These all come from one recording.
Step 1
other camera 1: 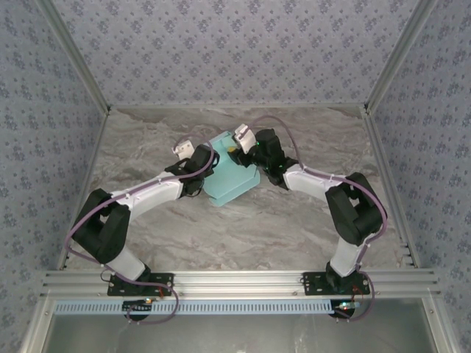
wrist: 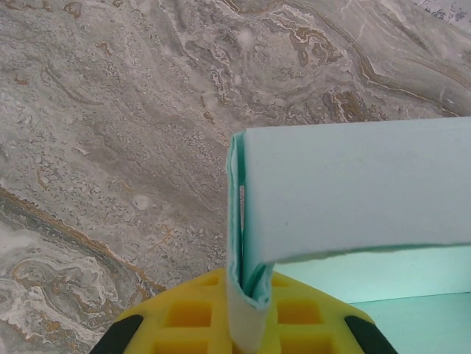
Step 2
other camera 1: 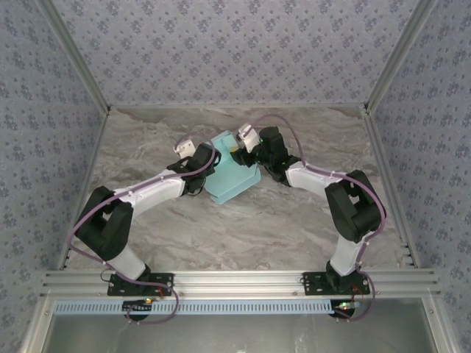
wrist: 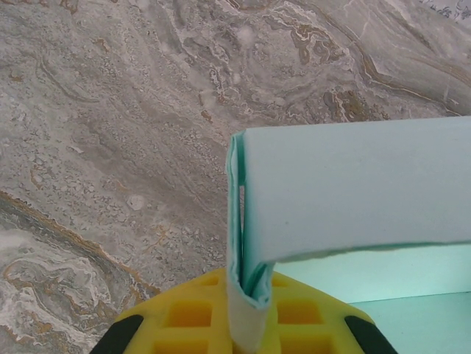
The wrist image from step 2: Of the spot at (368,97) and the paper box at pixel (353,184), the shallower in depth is the paper box at pixel (353,184).
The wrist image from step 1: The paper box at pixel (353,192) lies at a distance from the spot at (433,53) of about thirty-five centimetres.
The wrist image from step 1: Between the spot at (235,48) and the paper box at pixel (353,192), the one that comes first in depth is the paper box at pixel (353,192).
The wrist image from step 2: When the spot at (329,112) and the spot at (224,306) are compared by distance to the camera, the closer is the spot at (224,306).
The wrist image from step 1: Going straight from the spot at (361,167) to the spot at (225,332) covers four centimetres.
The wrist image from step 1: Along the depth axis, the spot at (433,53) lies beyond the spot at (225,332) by twenty-six centimetres.
